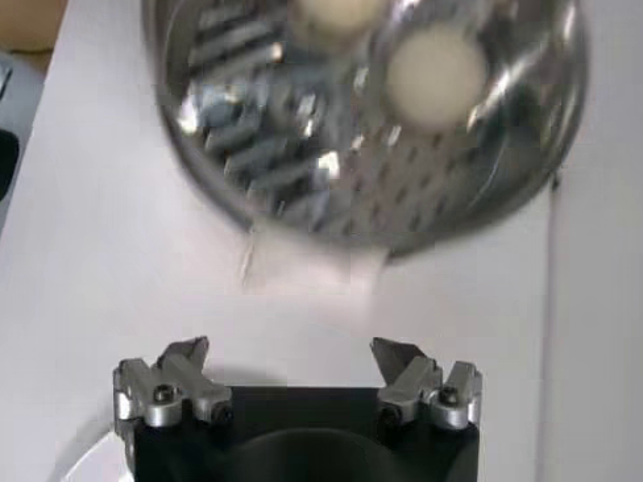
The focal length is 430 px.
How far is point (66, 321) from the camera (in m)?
0.425
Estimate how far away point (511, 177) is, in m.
0.299
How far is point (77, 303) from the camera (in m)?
0.429
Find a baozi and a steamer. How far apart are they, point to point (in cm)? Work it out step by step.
Baozi: at (438, 73), depth ≈ 30.7 cm
Steamer: at (279, 158), depth ≈ 32.7 cm
Gap across the image ≈ 12.7 cm
Depth gap = 32.7 − 30.7 = 2.0 cm
Distance = √(gap across the image² + depth gap²) = √(12.7² + 2.0²) = 12.9 cm
